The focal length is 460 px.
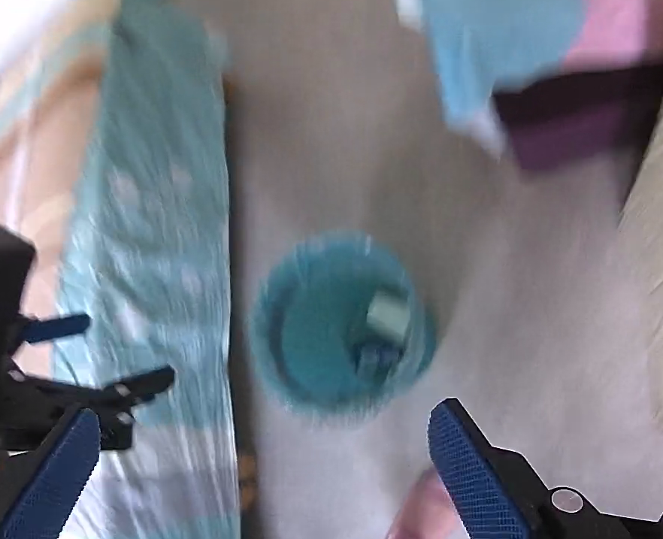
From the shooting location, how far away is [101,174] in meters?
0.67

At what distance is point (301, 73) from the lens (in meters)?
1.07

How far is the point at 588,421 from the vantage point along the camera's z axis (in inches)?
25.52

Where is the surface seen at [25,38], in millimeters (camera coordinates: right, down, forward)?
(-1322, -1073, 1544)

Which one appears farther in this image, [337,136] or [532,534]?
[337,136]

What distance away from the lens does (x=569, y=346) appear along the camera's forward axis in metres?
0.69

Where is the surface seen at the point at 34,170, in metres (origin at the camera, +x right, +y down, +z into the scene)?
(-0.556, -0.198, 0.731)

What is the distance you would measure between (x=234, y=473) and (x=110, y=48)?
0.84m

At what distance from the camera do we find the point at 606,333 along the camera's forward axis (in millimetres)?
671

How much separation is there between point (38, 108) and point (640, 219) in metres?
1.12

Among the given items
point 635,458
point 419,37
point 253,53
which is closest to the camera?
point 635,458

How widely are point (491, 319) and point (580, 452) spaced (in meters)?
0.28

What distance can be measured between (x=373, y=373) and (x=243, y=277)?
0.37 meters

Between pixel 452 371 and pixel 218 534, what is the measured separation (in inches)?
19.58

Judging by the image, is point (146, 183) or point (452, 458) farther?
point (146, 183)

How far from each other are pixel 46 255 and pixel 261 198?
503 mm

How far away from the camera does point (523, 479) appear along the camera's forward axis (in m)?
0.08

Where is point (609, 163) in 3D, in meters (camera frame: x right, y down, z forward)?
(0.523, -0.197, 0.731)

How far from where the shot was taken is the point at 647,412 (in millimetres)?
613

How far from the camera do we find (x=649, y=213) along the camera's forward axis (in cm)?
50.8

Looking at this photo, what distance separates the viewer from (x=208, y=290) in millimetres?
841

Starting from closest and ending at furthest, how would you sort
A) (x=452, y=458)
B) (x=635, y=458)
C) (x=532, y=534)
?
(x=532, y=534) → (x=452, y=458) → (x=635, y=458)

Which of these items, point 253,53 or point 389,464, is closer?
point 389,464
